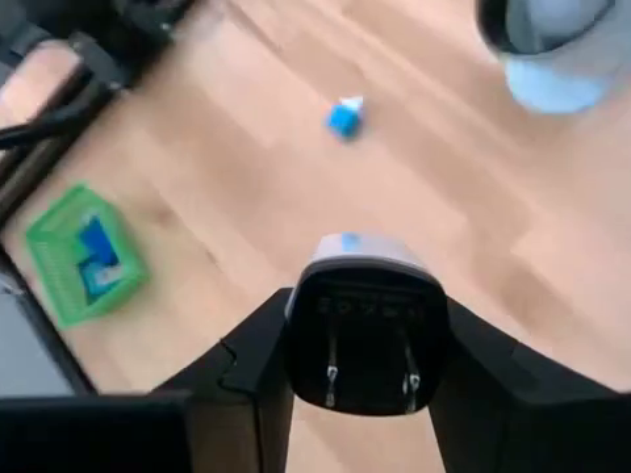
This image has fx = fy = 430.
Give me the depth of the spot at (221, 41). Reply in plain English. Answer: Close to 595 mm.
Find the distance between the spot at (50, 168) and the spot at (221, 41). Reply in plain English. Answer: About 326 mm.
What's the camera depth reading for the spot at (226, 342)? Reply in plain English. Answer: About 74 mm from the camera.
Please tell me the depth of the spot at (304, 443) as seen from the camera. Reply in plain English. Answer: It's 461 mm away.
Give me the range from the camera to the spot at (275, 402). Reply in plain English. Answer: 74 mm.
